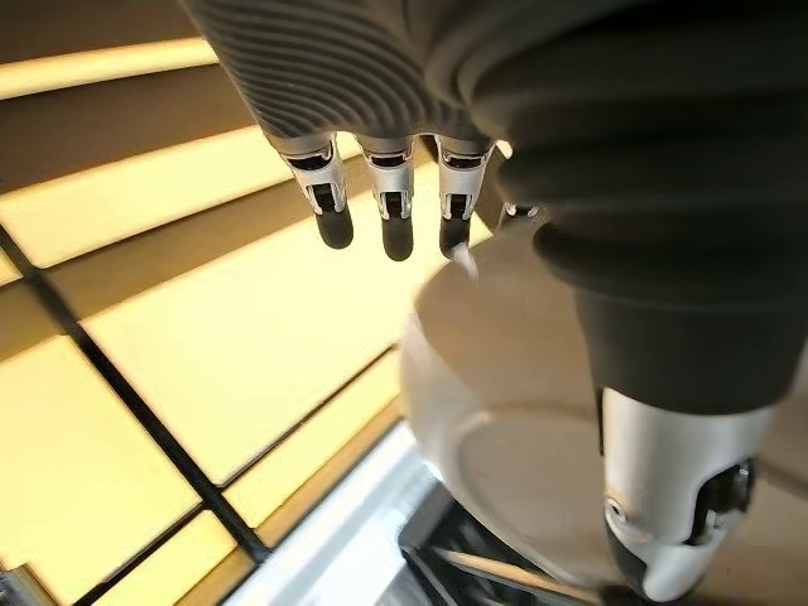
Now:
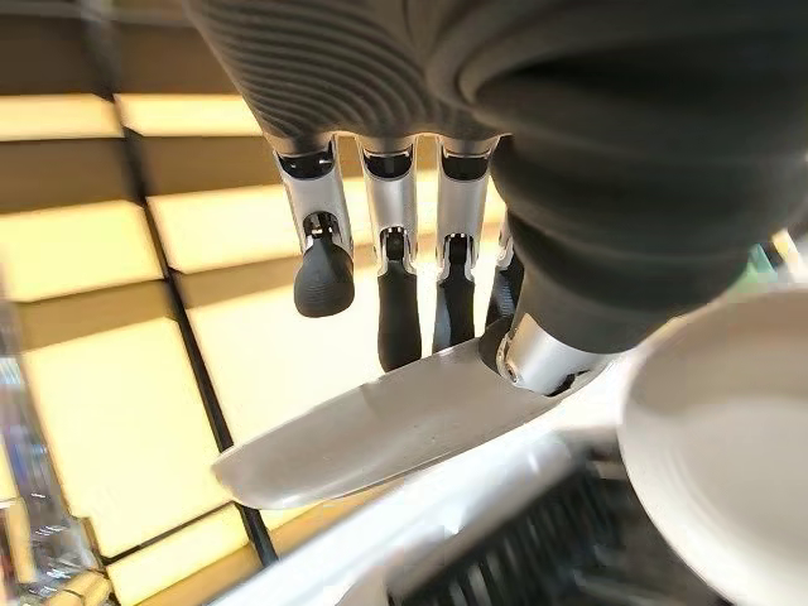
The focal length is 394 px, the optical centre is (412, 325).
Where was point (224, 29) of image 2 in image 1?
on the gripper
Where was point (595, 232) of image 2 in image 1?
on the gripper
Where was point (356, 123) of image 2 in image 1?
on the gripper
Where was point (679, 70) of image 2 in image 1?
on the gripper
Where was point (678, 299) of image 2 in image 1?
on the gripper
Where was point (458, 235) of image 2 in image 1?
moved
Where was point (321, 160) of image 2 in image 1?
on the gripper
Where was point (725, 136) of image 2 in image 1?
on the gripper
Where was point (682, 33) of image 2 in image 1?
on the gripper
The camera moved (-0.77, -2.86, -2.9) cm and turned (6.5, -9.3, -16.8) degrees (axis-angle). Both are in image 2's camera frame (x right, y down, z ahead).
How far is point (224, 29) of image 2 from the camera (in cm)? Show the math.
In image 1: it moves with the camera, so can't triangulate
Depth by eye ≈ 6.4 cm
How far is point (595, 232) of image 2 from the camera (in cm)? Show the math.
In image 1: it moves with the camera, so can't triangulate
Depth by eye ≈ 6.0 cm
